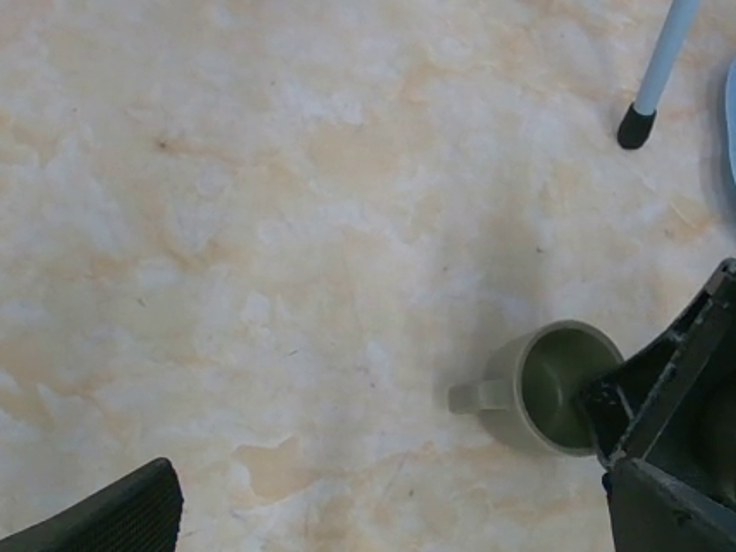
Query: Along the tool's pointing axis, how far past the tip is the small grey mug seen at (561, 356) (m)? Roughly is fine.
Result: 0.16 metres.
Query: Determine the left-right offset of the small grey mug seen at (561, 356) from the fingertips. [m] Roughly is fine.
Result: Right: 0.08 metres.
